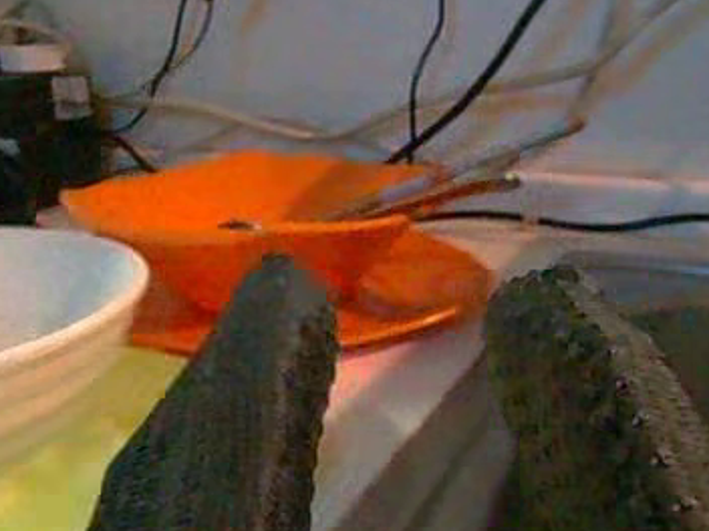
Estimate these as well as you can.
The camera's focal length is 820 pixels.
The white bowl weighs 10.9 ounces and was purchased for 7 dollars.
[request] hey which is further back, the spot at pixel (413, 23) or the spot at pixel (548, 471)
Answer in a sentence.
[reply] Ranking the spot at pixel (413, 23) and the spot at pixel (548, 471) by depth, the farther comes out as the spot at pixel (413, 23).
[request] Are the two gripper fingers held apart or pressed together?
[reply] Held apart
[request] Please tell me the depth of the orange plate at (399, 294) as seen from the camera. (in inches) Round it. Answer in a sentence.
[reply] The photo places the orange plate at (399, 294) at a depth of 16 in.
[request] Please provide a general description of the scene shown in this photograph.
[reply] Two dark, textured gripper fingers extend towards an orange bowl that rests on an orange plate, with utensil-like handles protruding from the bowl. A white bowl stands to the left above a yellow-green surface. Several black and pale cables run along the light-coloured wall in the background.
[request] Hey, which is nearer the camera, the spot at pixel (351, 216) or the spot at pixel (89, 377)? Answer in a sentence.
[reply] Checking the spot at pixel (351, 216) against the spot at pixel (89, 377), the one with less depth is the spot at pixel (89, 377).
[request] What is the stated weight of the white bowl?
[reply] 10.9 ounces
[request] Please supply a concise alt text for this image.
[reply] A robotic gripper approaches an orange bowl and plate beside a white bowl, with cables behind them.
